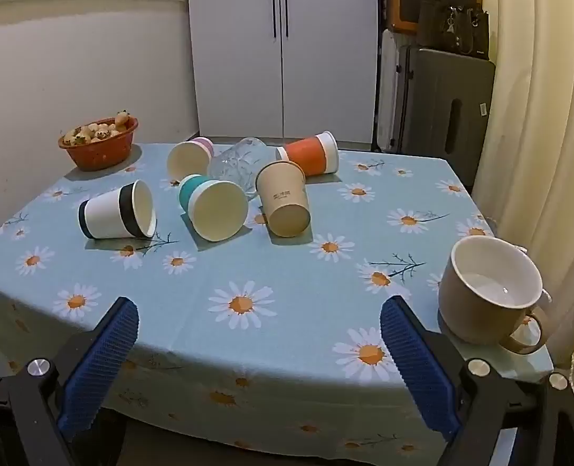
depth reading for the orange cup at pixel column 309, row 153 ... 504 mm
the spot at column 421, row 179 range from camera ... 545 mm
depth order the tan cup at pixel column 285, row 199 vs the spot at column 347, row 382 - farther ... the tan cup at pixel column 285, row 199
